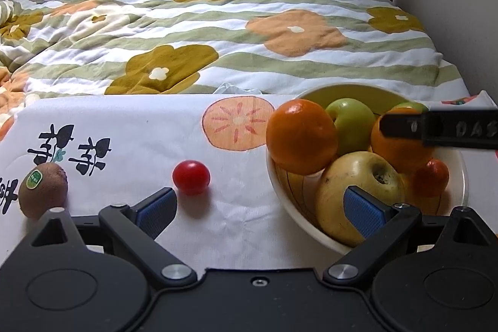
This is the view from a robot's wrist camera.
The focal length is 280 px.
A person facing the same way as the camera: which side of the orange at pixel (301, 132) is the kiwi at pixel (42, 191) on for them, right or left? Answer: Left.
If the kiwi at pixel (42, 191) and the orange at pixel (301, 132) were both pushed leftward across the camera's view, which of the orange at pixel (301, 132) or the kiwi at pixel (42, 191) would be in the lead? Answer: The kiwi.
